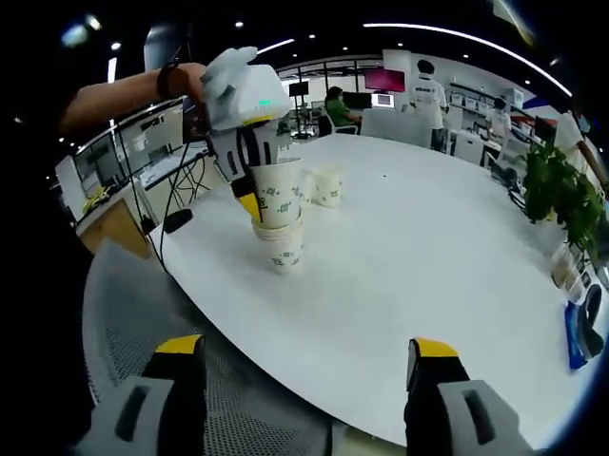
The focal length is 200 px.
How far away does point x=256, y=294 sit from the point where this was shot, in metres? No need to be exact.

It's about 0.30 m away.

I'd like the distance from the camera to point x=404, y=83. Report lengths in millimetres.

Estimated at 1913 mm.

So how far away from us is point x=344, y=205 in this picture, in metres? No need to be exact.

The camera is 0.47 m from point x=344, y=205.

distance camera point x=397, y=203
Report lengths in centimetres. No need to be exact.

Somewhere near 46 cm.

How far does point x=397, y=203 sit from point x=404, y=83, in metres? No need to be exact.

I get 2.86 m.

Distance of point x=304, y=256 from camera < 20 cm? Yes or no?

no

